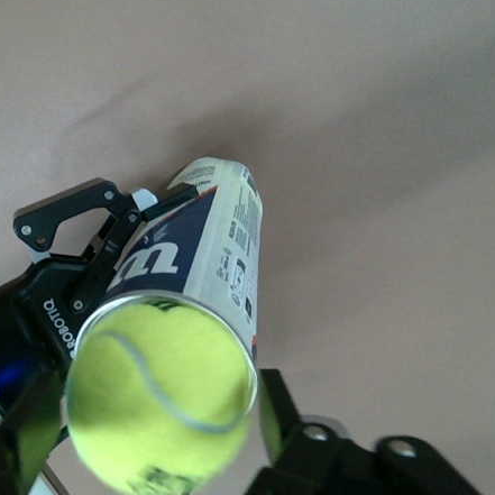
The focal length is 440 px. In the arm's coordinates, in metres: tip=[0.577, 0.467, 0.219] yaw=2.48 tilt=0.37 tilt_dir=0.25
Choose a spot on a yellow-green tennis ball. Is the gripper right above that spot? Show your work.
Yellow-green tennis ball: at (158, 394)
Where the gripper would land: (159, 385)
Offset right in the picture ≈ 0.005 m
Offset up in the picture ≈ 0.014 m, ignoring height (the point only appears below the landing spot because of the viewpoint)
Picture right, in the arm's axes = (cos(yaw), sin(yaw)) = (cos(2.48), sin(2.48)) = (-0.789, 0.614)
Picture up, in the arm's axes = (-sin(yaw), cos(yaw)) = (-0.614, -0.789)
Move = offset right * picture right + offset up * picture up = 0.005 * (-0.789, 0.614) + 0.014 * (-0.614, -0.789) = (-0.013, -0.008) m
Target = tip + move = (0.577, 0.467) + (-0.013, -0.008) = (0.564, 0.459) m
Distance to move = sqrt((-0.013)^2 + (-0.008)^2) = 0.015 m
Lined up (within 0.02 m)? 0.015 < 0.02, so yes
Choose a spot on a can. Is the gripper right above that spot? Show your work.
Can: at (193, 258)
Where the gripper would land: (159, 385)
Offset right in the picture ≈ 0.006 m
Offset up in the picture ≈ 0.035 m
Picture right, in the arm's axes = (cos(yaw), sin(yaw)) = (cos(2.48), sin(2.48)) = (-0.789, 0.614)
Picture up, in the arm's axes = (-sin(yaw), cos(yaw)) = (-0.614, -0.789)
Move = offset right * picture right + offset up * picture up = 0.006 * (-0.789, 0.614) + 0.035 * (-0.614, -0.789) = (-0.026, -0.024) m
Target = tip + move = (0.577, 0.467) + (-0.026, -0.024) = (0.551, 0.443) m
Distance to move = sqrt((-0.026)^2 + (-0.024)^2) = 0.035 m
Lined up (within 0.02 m)? 0.035 >= 0.02, so no
